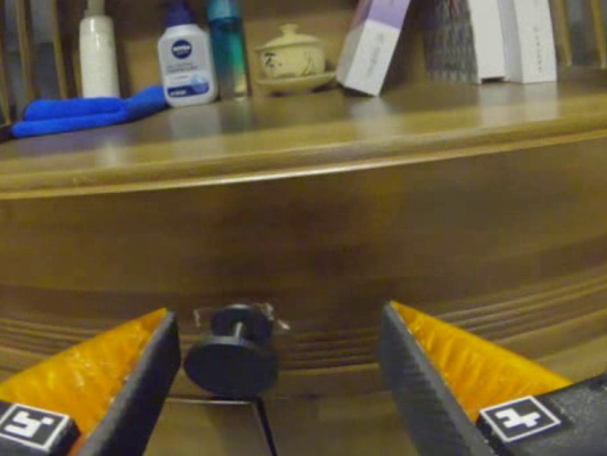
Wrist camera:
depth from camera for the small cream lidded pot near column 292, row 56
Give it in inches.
It's about 15.7 in away.

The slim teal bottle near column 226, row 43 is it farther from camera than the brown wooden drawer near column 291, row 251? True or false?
true

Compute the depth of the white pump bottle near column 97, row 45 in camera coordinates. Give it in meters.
Around 0.417 m.

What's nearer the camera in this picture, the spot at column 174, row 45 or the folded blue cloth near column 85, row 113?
Pretty sure it's the folded blue cloth near column 85, row 113.

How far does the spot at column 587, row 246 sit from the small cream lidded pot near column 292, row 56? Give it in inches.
It's about 13.5 in.

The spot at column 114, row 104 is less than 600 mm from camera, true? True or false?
true

